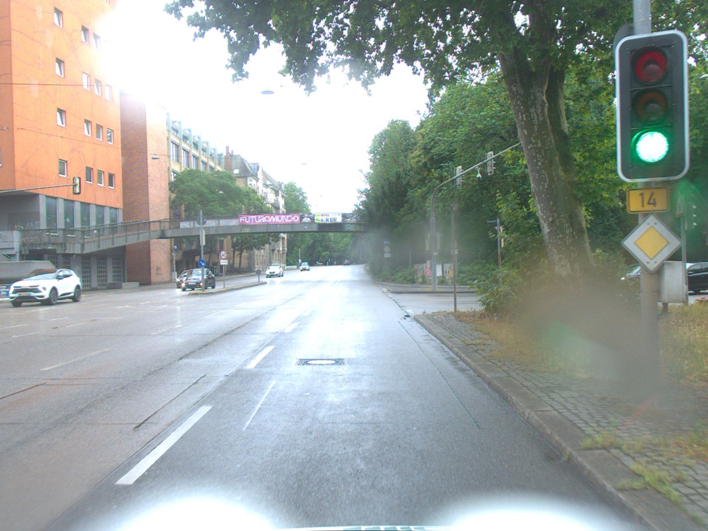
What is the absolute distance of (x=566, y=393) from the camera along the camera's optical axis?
25.6 feet

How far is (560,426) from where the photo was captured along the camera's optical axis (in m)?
6.34

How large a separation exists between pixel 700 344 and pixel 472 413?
18.2 feet

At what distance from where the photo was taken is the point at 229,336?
16.5 m

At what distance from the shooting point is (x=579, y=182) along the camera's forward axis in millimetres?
19995

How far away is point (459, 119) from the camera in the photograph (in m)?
50.7

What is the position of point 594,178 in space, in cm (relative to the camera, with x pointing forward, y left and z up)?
(2068, -701, 243)

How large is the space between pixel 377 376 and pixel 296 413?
2.43 meters

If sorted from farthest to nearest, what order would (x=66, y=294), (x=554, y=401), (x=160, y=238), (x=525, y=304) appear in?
(x=160, y=238), (x=66, y=294), (x=525, y=304), (x=554, y=401)

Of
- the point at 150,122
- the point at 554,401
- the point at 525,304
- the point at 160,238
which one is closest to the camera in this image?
the point at 554,401

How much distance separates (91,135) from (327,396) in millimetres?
61228

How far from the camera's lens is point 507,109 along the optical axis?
21.6 meters

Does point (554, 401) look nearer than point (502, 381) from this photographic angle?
Yes

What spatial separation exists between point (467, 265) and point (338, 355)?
144 ft

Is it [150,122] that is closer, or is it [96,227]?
[96,227]

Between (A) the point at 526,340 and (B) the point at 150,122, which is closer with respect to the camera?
(A) the point at 526,340

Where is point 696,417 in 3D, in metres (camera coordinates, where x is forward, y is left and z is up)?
(5.95, -2.87, -1.21)

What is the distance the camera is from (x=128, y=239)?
62.4 meters

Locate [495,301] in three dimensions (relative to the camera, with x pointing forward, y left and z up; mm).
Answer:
(18209, -3618, -881)

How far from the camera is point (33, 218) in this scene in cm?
5545

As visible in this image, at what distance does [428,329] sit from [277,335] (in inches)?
141

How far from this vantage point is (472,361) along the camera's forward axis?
1084cm

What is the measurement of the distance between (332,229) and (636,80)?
6519cm
